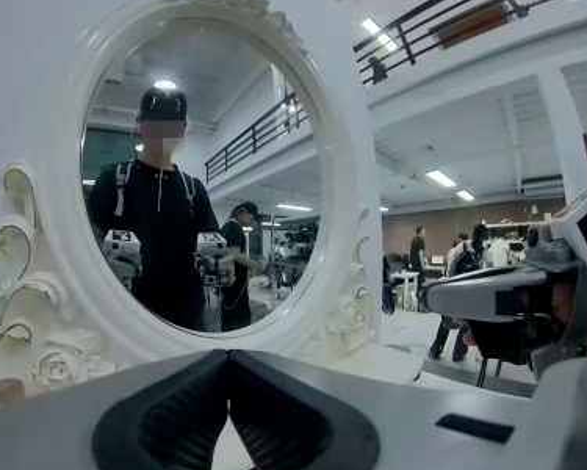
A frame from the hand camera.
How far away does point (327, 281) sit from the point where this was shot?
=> 18.1 in
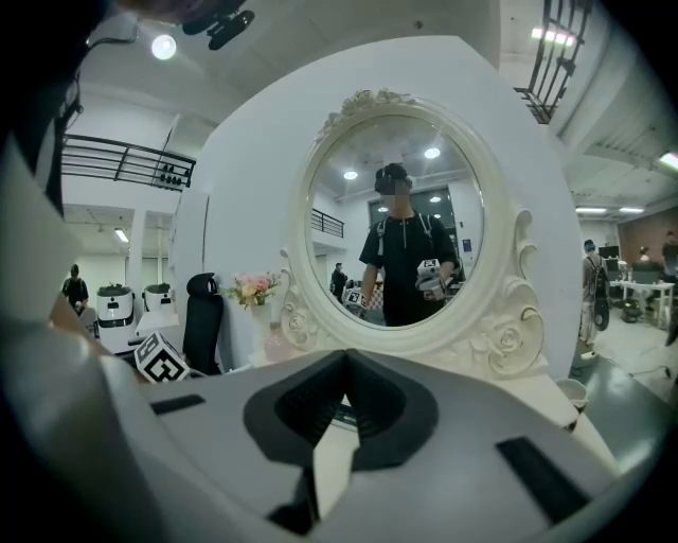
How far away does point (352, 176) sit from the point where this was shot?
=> 16.7 in
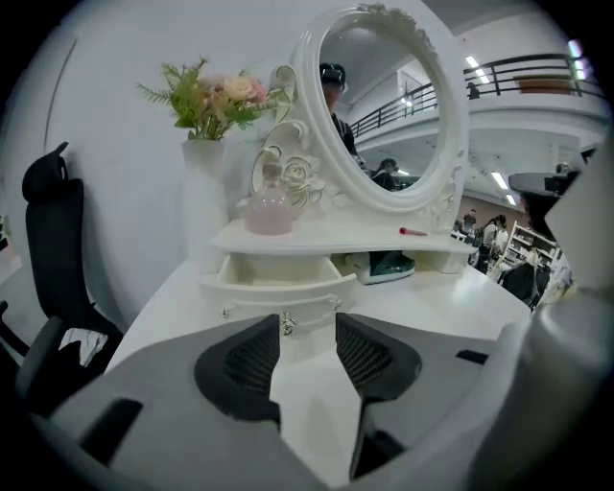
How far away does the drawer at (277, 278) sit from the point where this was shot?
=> 9.3 in
